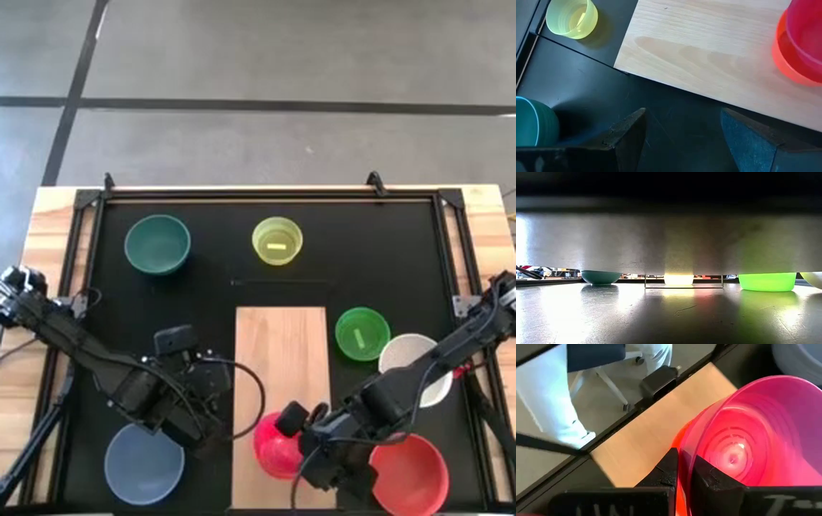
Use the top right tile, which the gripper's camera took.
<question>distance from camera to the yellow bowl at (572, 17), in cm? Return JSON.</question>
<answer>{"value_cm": 39.7}</answer>
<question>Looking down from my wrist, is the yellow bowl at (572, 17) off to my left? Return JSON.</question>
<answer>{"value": true}</answer>
